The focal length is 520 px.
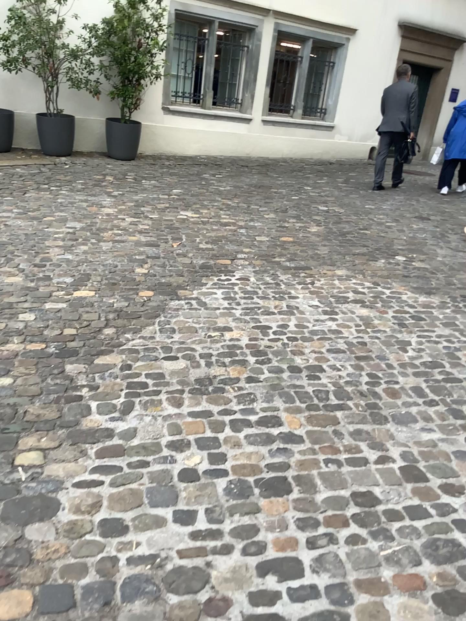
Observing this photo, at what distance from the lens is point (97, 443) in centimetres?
193

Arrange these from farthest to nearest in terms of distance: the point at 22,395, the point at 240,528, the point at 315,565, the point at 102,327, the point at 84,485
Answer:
the point at 102,327 > the point at 22,395 > the point at 84,485 > the point at 240,528 > the point at 315,565

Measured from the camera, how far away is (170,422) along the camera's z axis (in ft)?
6.82

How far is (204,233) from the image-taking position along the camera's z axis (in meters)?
4.65

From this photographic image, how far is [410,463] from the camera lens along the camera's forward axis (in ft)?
6.49

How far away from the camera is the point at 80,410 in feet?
6.95

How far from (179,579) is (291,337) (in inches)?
64.3

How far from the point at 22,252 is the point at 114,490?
2.56m

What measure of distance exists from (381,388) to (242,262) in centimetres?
181

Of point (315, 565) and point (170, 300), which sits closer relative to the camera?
point (315, 565)

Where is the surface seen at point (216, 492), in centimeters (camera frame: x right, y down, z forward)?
(-5, 64, 175)

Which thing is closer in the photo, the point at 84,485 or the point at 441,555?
the point at 441,555

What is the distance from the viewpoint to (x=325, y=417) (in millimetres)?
2211

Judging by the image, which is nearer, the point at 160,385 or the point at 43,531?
the point at 43,531

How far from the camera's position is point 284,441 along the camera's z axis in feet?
6.66

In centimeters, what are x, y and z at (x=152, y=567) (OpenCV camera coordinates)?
(-22, 75, 146)

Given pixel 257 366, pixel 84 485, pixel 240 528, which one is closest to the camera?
pixel 240 528

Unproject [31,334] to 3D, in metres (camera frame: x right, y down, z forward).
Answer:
(-1.04, 0.16, 2.68)

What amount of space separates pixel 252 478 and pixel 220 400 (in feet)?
1.58

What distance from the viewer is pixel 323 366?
103 inches

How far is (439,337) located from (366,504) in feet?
5.15

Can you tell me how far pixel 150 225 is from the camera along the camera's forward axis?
4.73 metres

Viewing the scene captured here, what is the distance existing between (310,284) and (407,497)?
206 cm
